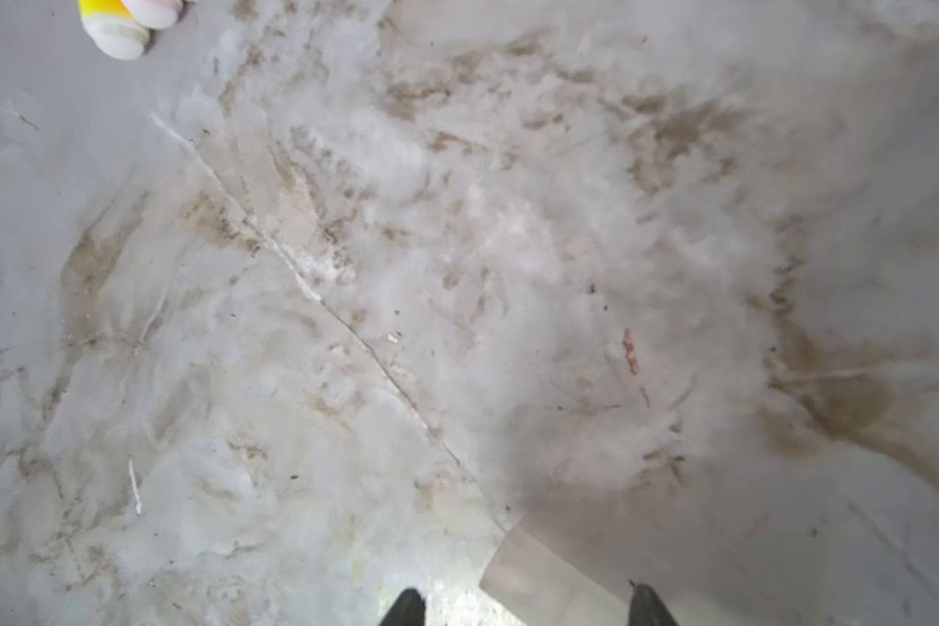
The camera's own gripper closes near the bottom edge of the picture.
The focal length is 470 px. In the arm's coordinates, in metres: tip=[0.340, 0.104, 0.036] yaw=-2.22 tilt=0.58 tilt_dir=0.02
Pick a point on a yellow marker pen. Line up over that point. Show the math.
Yellow marker pen: pixel (113, 29)
Spot straight below the gripper: (552, 565)
Offset right in the image ≈ -0.133 m
Offset up in the image ≈ 0.137 m
Image right, in the arm's axes = (cos(yaw), sin(yaw)) = (cos(-2.22), sin(-2.22)) = (-0.605, -0.797)
Image up, in the arm's axes = (-sin(yaw), cos(yaw)) = (0.797, -0.605)
Move = offset right · image right + offset up · image up = -0.133 · (-0.605, -0.797) + 0.137 · (0.797, -0.605) = (0.190, 0.023) m
New position = tip + move = (0.340, 0.104) + (0.190, 0.023) = (0.530, 0.127) m
Length of the move = √(0.190² + 0.023²) = 0.191 m
Already lined up (within 0.02 m)? 0.191 ≥ 0.02, so no
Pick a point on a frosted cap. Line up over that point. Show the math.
Frosted cap: pixel (155, 6)
Spot straight below the gripper: (552, 565)
Offset right in the image ≈ -0.118 m
Offset up in the image ≈ 0.141 m
Image right, in the arm's axes = (cos(yaw), sin(yaw)) = (cos(-2.22), sin(-2.22)) = (-0.605, -0.797)
Image up, in the arm's axes = (-sin(yaw), cos(yaw)) = (0.797, -0.605)
Move = offset right · image right + offset up · image up = -0.118 · (-0.605, -0.797) + 0.141 · (0.797, -0.605) = (0.184, 0.009) m
New position = tip + move = (0.340, 0.104) + (0.184, 0.009) = (0.524, 0.113) m
Length of the move = √(0.184² + 0.009²) = 0.184 m
Already lined up (within 0.02 m)? 0.184 ≥ 0.02, so no
